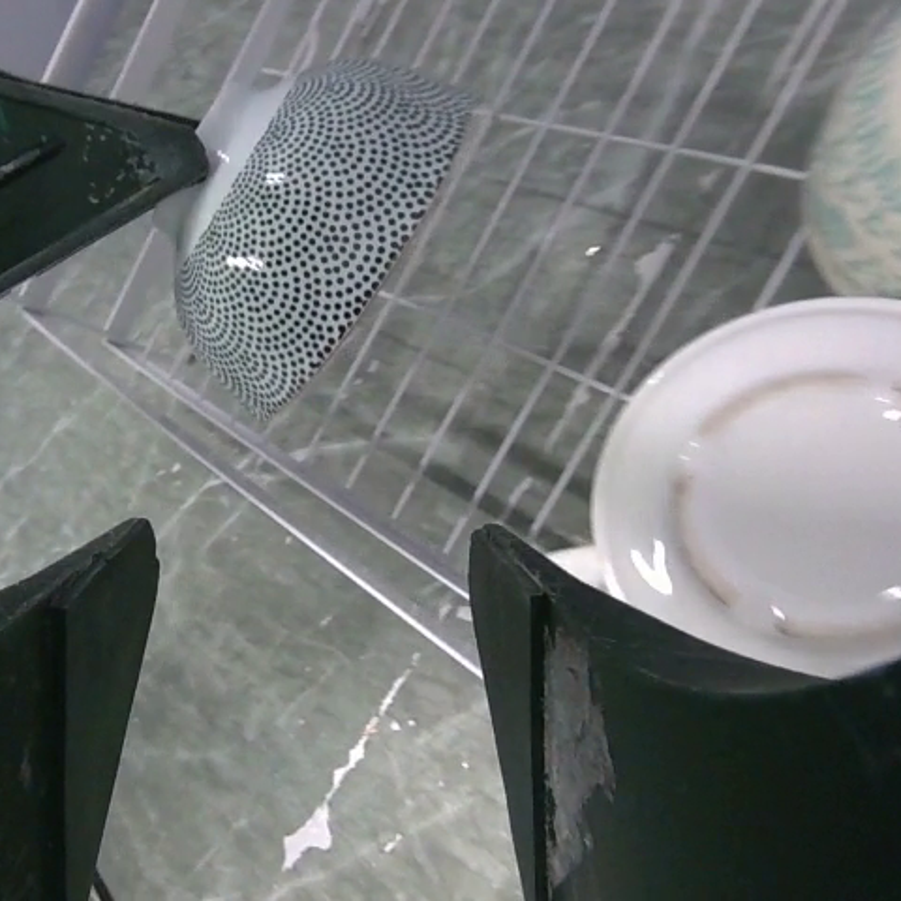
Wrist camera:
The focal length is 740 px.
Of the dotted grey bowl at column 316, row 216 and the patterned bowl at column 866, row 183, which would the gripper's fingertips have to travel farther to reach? The patterned bowl.
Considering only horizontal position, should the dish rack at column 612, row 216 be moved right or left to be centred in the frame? Left.
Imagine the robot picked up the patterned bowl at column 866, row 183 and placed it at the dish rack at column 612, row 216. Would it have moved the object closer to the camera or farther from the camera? Farther.
